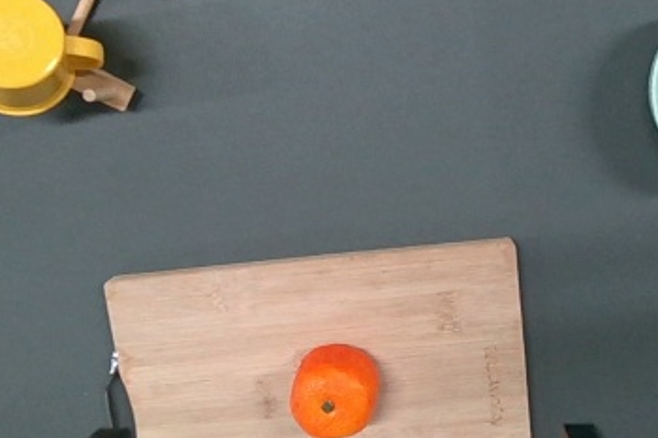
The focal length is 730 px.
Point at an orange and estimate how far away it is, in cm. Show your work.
Location: (335, 391)
Endpoints: (292, 391), (378, 391)
Size in the image = 378 - 292 = 86 px
True size ≈ 6.5 cm
Depth = focal length × true size / size in the image = 730 × 6.5 / 86 = 55.2 cm
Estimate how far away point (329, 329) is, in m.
0.587
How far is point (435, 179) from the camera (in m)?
0.577
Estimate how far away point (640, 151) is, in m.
0.571
